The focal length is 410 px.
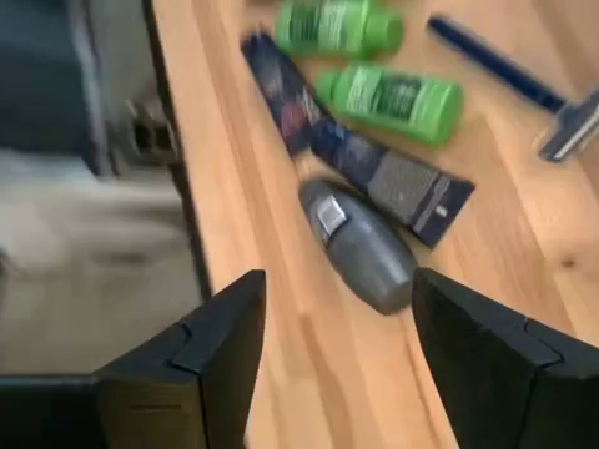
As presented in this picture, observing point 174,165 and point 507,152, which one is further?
point 174,165

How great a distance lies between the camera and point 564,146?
198mm

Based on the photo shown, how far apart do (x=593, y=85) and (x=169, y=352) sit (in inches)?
8.96

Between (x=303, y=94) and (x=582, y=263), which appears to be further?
(x=303, y=94)

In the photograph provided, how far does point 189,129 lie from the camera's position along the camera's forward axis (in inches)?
16.08

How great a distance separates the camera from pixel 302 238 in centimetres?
31.3

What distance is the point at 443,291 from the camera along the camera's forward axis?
8.8cm

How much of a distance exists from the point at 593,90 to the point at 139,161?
1.217 ft

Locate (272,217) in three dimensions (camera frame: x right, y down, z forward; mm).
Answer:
(-22, -6, 334)

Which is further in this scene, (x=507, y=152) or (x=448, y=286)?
(x=507, y=152)

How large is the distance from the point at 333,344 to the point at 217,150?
20.4cm

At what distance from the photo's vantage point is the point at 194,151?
0.402 m

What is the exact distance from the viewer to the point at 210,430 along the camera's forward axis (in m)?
0.065

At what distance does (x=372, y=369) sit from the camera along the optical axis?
0.274 meters

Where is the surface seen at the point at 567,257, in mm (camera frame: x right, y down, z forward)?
(135, 17, 201)

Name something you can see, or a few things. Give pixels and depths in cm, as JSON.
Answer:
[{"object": "dark sachet", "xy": [392, 187], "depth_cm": 24.5}, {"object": "grey tube", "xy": [362, 255], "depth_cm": 23.4}]

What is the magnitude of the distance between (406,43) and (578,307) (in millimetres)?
183

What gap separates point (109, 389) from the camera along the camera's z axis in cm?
3.7
